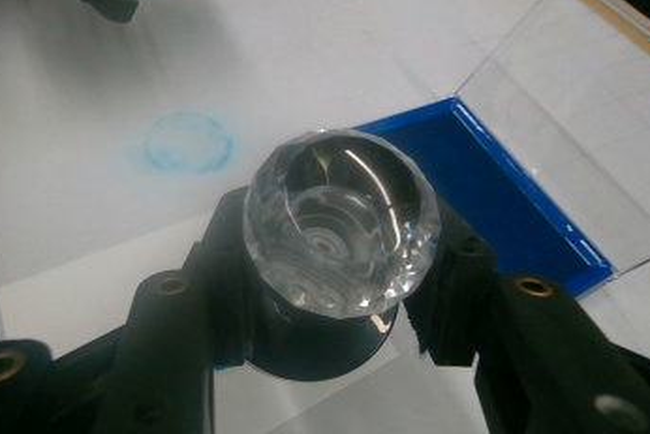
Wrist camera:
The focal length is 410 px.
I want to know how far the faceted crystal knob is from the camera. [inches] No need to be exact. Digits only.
4
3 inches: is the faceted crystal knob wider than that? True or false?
False.
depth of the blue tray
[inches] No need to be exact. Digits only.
9
